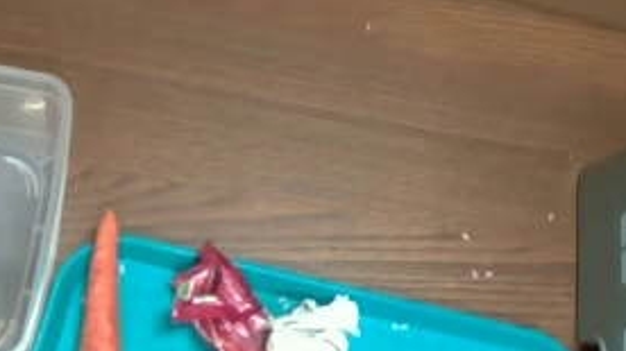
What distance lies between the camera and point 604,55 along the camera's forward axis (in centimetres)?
74.8

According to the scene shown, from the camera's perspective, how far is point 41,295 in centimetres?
49.2

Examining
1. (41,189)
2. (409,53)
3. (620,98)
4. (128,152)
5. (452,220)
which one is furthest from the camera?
(620,98)

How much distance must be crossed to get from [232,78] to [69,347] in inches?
10.04

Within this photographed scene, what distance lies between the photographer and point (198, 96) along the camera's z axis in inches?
23.75

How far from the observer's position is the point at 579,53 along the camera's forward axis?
29.11 inches

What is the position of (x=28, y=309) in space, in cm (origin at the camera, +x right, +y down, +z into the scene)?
(-19.2, 9.0, 48.6)

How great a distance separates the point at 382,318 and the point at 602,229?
0.206 m

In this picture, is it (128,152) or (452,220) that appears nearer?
(128,152)

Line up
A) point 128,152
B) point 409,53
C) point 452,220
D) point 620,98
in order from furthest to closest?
point 620,98, point 409,53, point 452,220, point 128,152

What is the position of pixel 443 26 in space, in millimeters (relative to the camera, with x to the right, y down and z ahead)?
(122, -141, 704)

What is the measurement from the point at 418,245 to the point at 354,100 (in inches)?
5.40

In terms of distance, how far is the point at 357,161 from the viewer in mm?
621

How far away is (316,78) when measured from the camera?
642mm

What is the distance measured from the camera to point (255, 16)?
2.126ft

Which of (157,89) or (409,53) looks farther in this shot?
(409,53)

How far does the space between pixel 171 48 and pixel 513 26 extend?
33.7 centimetres

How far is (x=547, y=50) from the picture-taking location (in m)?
0.728

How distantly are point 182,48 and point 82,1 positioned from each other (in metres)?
0.091

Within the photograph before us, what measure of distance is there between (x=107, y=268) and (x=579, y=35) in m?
0.519

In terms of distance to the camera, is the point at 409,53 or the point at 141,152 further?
the point at 409,53

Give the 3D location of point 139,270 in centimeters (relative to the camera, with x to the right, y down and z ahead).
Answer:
(-12.7, 6.9, 53.1)

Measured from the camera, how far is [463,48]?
700 mm
